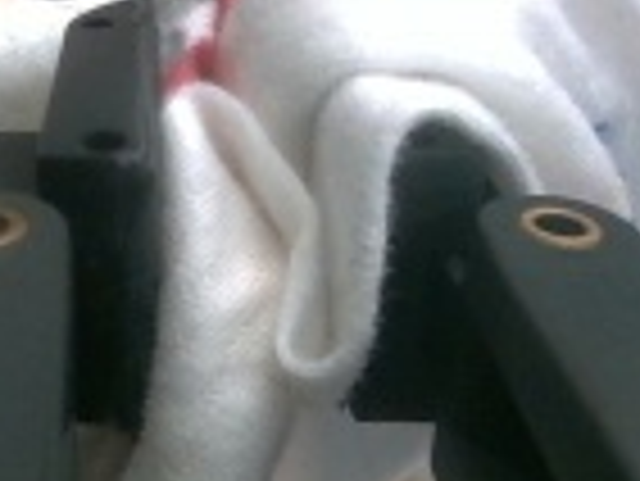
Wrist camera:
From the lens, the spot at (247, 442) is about 3.4in away.
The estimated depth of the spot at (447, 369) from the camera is 3.6in.
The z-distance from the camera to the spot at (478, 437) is 3.4in.
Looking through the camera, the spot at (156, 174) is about 3.5in away.
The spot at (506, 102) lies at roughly 3.8in from the camera.
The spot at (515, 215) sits 3.4in from the camera.
